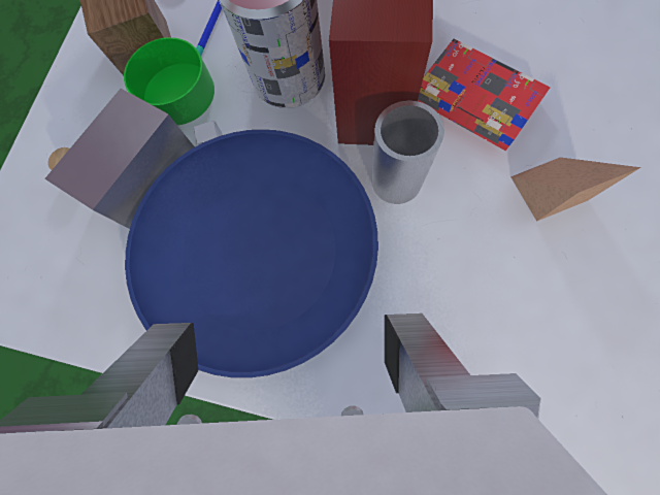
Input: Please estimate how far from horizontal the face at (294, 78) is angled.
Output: 90 deg
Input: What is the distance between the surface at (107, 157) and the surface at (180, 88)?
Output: 126 millimeters
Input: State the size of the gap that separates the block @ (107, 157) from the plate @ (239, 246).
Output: 4 millimeters
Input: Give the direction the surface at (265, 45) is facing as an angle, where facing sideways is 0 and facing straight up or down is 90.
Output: 0 deg
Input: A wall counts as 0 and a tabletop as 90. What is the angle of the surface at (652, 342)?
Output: 90 deg
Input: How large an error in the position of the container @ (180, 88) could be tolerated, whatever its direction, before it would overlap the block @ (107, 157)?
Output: 6 millimeters
